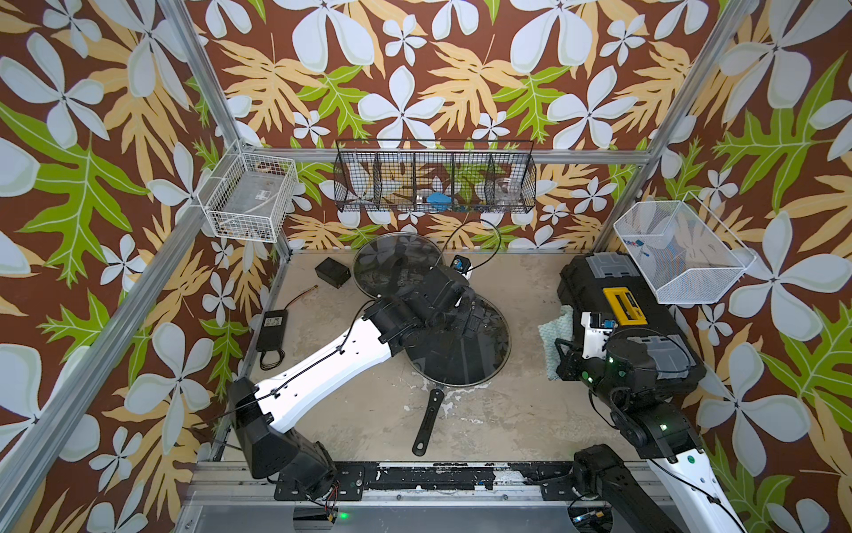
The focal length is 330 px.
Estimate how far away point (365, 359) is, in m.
0.455
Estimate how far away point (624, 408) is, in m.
0.520
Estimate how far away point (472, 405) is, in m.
0.878
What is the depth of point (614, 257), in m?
0.976
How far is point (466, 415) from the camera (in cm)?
85.7
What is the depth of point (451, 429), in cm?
83.6
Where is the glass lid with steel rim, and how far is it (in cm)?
(442, 353), 77.7 cm
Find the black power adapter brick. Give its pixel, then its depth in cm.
(271, 336), 98.5 cm
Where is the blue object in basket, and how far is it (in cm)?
(438, 200), 95.9 cm
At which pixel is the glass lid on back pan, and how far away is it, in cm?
(390, 267), 95.4 cm
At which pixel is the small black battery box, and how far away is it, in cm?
(331, 271), 113.1 cm
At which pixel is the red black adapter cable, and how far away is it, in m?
(264, 367), 0.927 m
